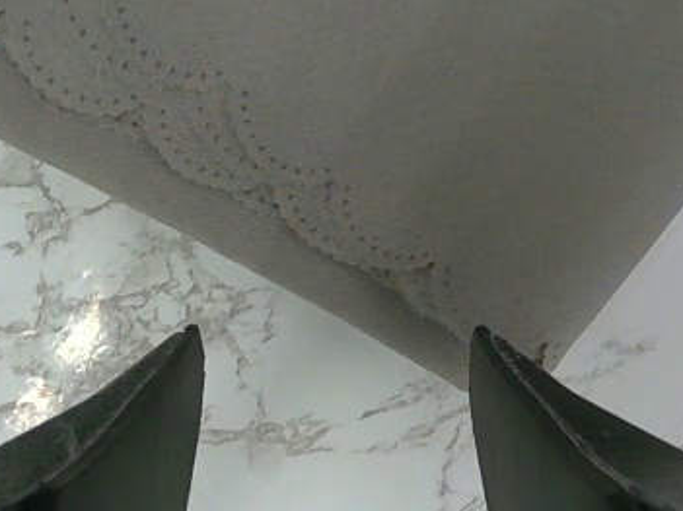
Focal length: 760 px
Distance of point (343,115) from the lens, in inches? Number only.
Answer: 7.0
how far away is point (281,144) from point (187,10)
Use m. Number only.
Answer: 0.036
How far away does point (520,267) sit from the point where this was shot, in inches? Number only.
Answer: 7.1
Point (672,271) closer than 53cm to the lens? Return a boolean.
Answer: true
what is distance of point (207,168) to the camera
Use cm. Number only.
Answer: 17.5
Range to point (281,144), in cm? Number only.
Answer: 17.7
